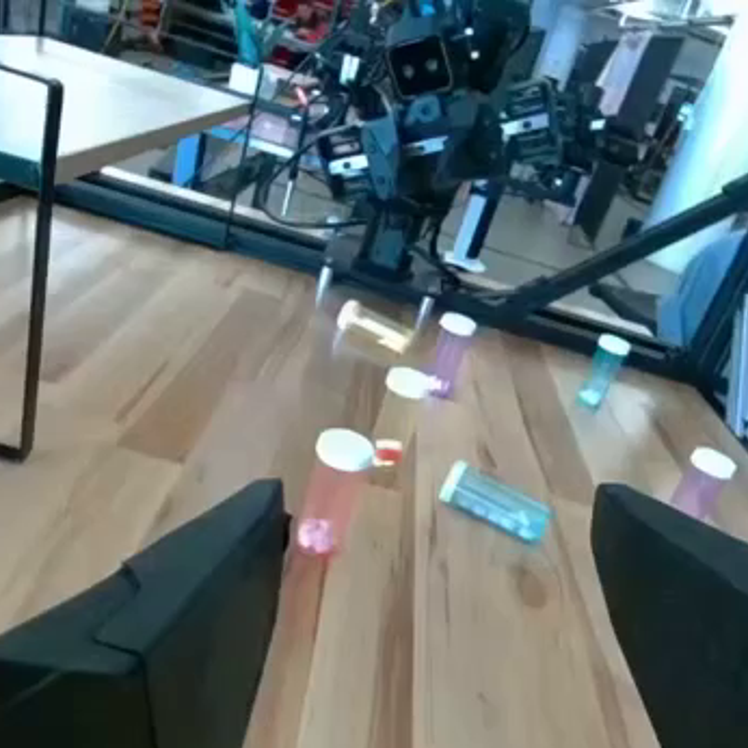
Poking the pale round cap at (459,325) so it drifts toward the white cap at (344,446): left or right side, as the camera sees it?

Right.

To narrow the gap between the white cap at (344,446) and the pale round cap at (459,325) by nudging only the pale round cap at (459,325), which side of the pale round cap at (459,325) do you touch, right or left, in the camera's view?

Right.

